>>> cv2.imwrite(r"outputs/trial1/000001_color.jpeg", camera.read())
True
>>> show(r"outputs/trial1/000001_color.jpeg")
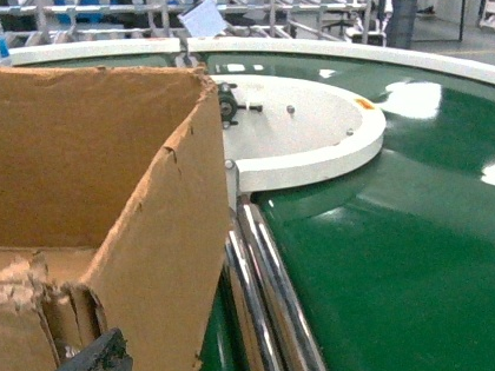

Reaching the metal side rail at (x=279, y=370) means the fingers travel 1.4 centimeters to the left, 22.7 centimeters down and 21.5 centimeters forward.
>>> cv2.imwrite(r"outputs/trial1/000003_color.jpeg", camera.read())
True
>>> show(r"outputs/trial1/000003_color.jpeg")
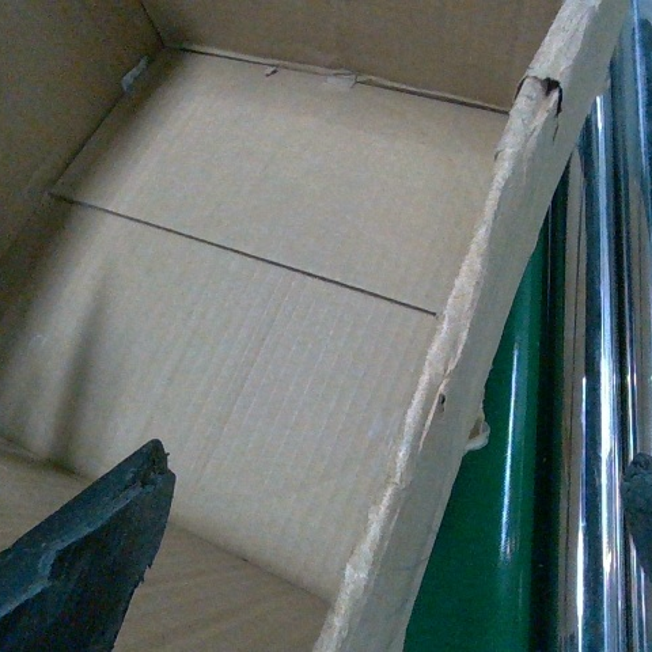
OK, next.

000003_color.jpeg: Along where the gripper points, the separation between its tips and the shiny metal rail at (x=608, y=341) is 18.3 centimeters.
